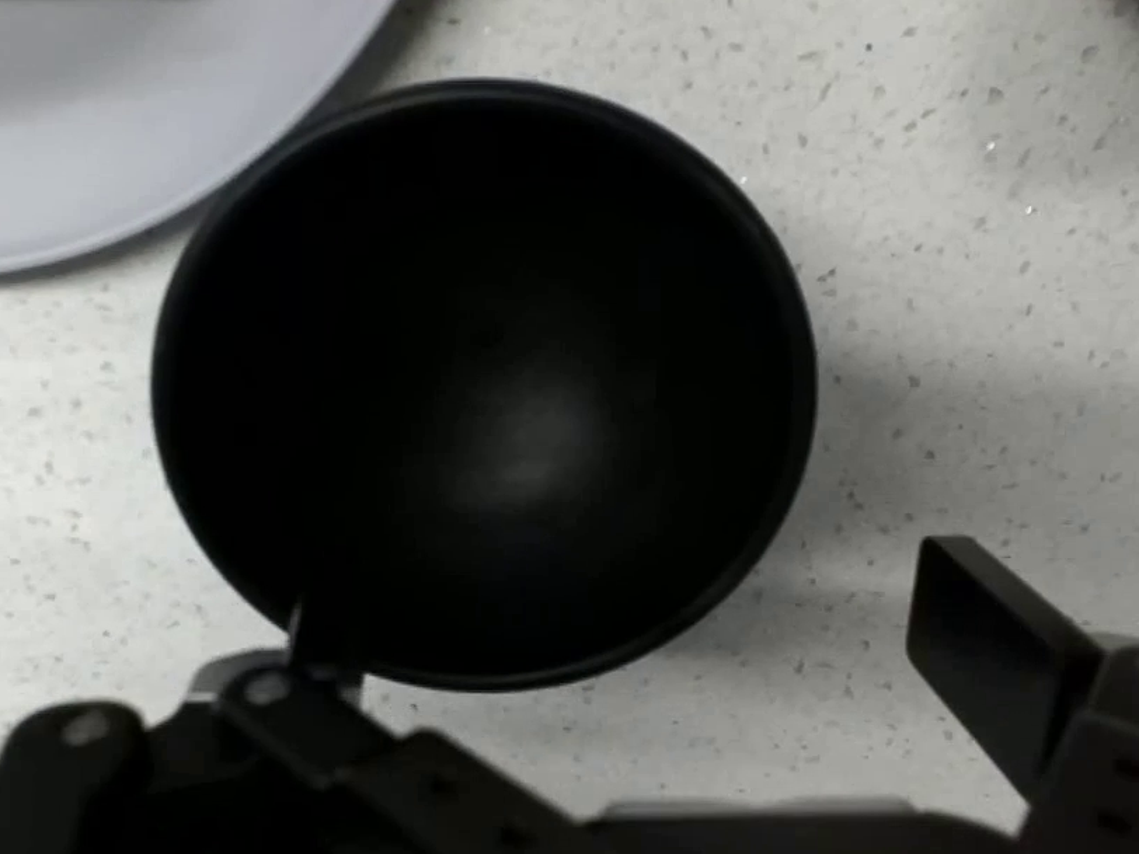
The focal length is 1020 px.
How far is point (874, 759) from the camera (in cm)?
30.3
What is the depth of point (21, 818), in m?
0.092
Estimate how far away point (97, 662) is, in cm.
29.6
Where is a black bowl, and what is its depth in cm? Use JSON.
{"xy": [483, 383], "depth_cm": 22.5}
